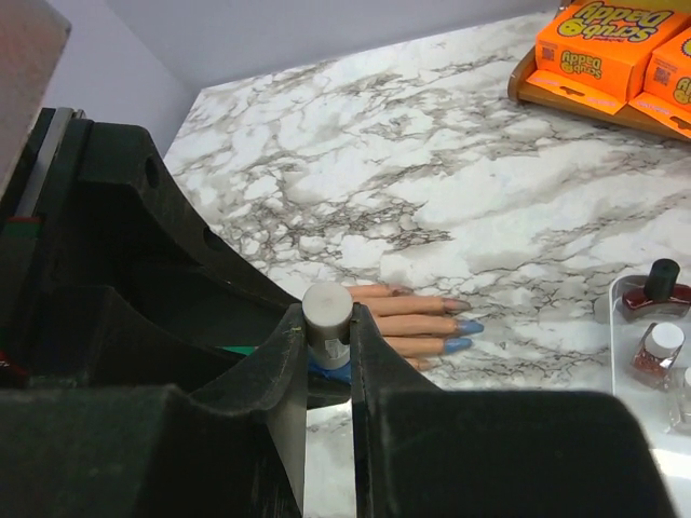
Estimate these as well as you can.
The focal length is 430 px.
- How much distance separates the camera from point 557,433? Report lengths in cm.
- Somewhere near 4.0 cm.
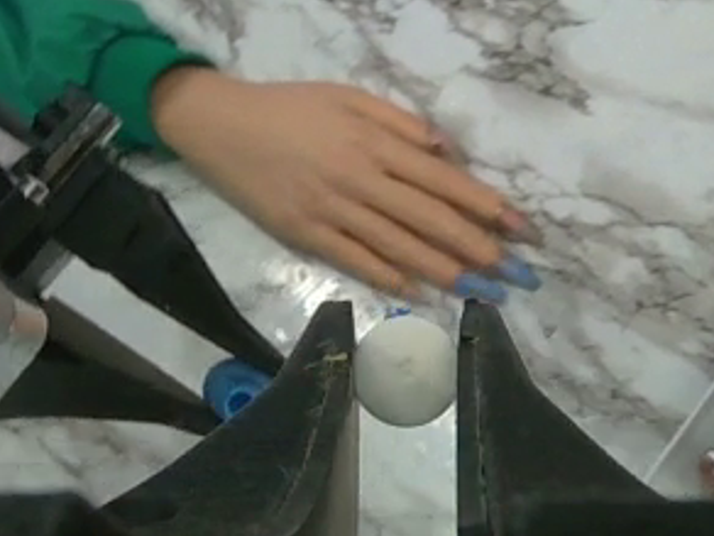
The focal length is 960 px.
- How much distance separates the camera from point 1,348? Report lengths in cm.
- Somewhere near 17.6 cm.
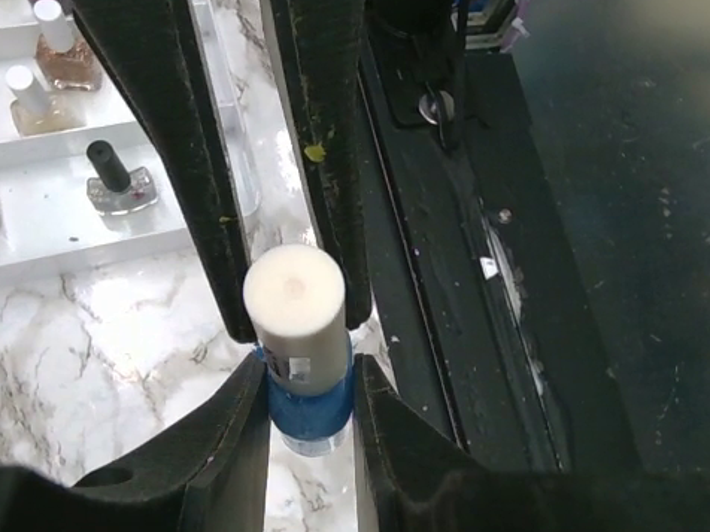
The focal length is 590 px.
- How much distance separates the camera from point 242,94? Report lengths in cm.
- Somewhere near 43.2 cm.
